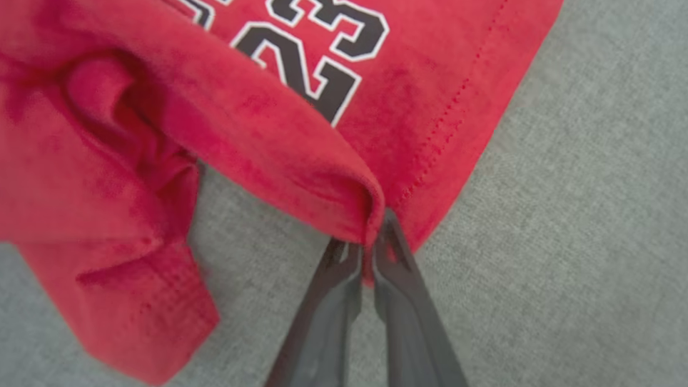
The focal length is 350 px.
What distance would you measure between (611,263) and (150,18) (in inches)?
5.51

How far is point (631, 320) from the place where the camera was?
0.327 feet

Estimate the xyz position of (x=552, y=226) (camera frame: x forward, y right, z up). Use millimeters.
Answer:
(101, 63, -10)

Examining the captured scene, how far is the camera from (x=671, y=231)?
0.10 metres

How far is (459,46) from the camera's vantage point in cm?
9.3

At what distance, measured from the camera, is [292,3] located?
89 mm

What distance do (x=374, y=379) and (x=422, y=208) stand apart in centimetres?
4.9

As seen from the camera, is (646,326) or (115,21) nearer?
(115,21)

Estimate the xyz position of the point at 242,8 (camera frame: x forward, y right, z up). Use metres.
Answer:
(0.087, -0.025, 0.046)

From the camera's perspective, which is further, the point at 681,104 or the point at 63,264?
the point at 681,104

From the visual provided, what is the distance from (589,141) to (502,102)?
35 mm

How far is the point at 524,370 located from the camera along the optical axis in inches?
3.88

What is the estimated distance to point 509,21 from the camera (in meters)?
0.10

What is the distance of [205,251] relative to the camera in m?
0.10

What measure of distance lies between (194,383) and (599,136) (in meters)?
0.14

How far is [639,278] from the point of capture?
101mm

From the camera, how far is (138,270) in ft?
0.29

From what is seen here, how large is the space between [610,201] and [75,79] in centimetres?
14.8

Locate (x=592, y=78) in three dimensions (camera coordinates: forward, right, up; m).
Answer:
(0.105, 0.082, 0.038)
